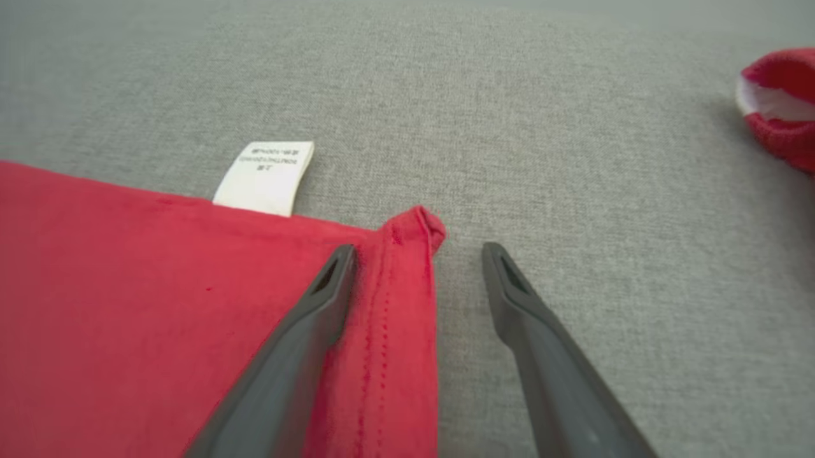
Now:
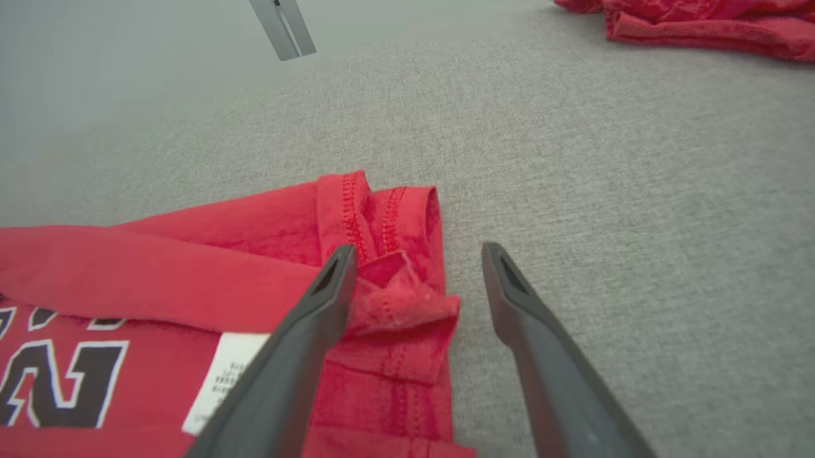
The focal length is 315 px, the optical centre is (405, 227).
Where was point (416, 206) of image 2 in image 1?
moved
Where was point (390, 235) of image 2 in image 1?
moved
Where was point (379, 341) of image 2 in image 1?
moved
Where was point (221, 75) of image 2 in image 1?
out of view
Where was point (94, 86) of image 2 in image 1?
out of view
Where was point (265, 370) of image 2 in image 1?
on the gripper
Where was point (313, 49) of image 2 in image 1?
out of view
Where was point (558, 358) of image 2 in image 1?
on the gripper
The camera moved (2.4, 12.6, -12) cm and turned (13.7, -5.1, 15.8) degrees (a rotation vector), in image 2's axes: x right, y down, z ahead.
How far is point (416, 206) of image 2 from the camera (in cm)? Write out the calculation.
In image 1: it moved, so can't triangulate
Estimated depth ≈ 12.2 cm
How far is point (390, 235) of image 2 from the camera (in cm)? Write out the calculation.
In image 1: it moved, so can't triangulate
Estimated depth ≈ 12.0 cm
